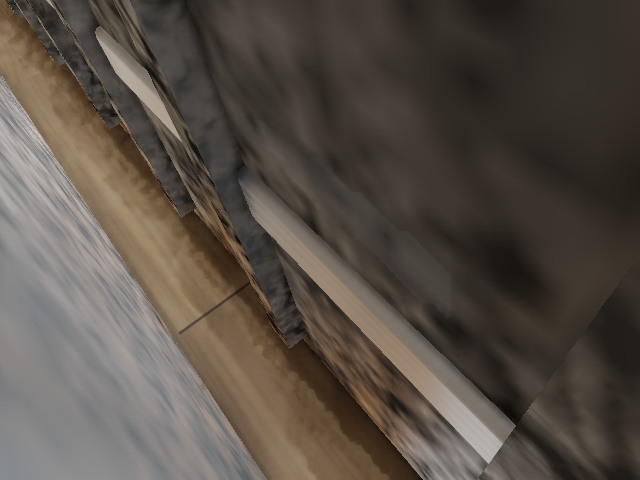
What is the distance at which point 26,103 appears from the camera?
3.841ft

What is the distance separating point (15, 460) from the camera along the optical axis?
0.375 feet

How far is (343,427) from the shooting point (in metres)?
0.641

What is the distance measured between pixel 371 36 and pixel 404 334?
189 millimetres

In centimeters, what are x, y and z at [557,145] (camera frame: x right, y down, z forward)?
(6.2, -2.5, 12.7)

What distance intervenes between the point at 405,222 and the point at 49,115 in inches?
45.64

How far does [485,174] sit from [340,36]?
7.3cm

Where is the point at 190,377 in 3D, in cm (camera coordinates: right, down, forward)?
(-15.6, 16.6, 58.9)

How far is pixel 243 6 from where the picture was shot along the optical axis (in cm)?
22.9

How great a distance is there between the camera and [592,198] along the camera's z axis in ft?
0.419

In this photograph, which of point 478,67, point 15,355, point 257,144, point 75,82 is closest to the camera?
point 478,67

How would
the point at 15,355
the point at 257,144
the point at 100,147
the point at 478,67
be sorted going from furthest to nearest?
the point at 100,147
the point at 257,144
the point at 15,355
the point at 478,67

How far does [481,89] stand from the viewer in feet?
0.449

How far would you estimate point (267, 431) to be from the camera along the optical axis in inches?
25.64

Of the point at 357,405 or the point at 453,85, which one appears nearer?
the point at 453,85

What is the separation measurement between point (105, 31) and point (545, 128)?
563 mm

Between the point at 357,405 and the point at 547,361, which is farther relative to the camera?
the point at 357,405

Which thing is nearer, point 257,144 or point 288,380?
point 257,144

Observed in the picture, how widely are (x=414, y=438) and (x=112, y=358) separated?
13.03 inches

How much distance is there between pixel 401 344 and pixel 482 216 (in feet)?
0.498

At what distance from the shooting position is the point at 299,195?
329 millimetres

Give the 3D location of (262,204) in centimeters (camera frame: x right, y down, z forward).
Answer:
(-4.6, -2.8, 38.6)

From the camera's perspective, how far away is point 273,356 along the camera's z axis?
712 millimetres
